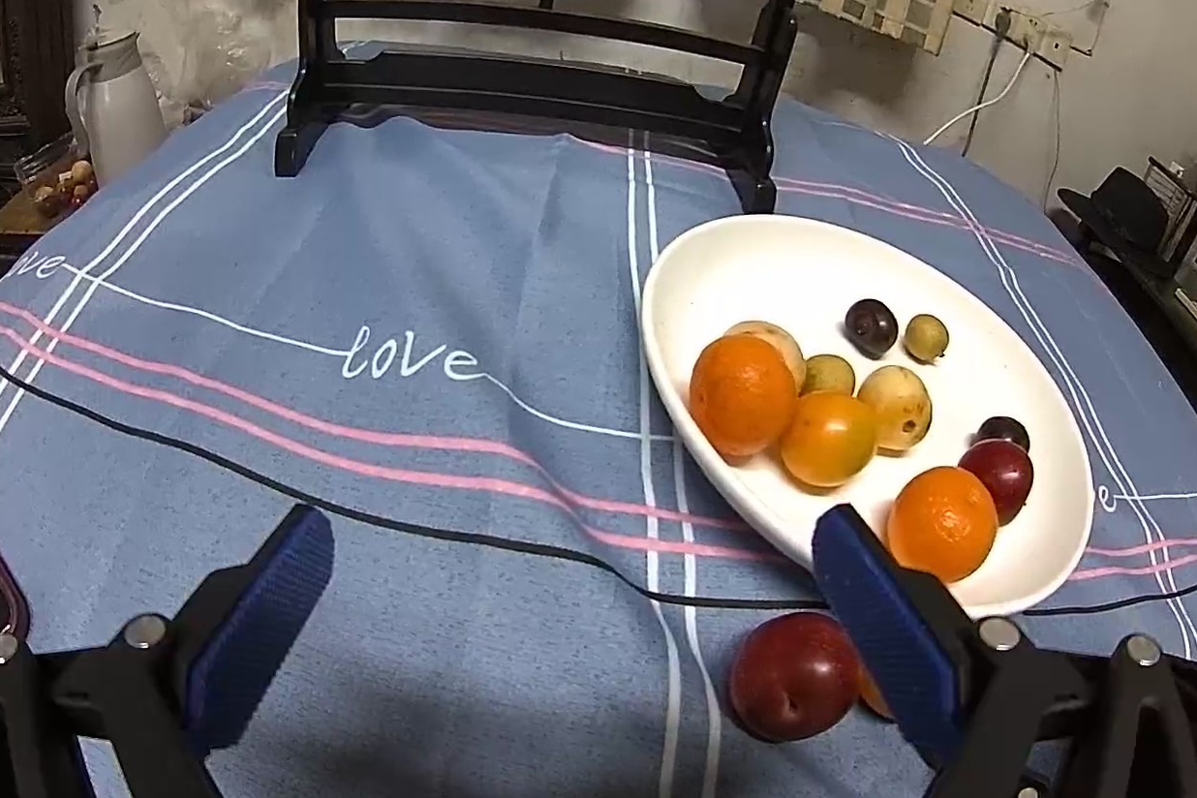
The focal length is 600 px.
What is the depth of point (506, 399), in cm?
23.5
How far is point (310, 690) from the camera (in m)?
0.144
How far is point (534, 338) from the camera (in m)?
0.274
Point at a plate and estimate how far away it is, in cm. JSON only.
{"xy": [788, 271], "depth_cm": 32.7}
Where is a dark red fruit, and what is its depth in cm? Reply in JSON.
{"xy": [793, 687], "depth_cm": 14.0}
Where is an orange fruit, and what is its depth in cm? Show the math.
Position in the image: (740, 384)
Edge pixels: (710, 344), (772, 442)
Apparent span = √((772 − 710)² + (442 − 344)²) = 116 px
True span ≈ 4.3 cm
Depth = focal length × true span / apparent span = 600 × 4.3 / 116 = 22.2 cm
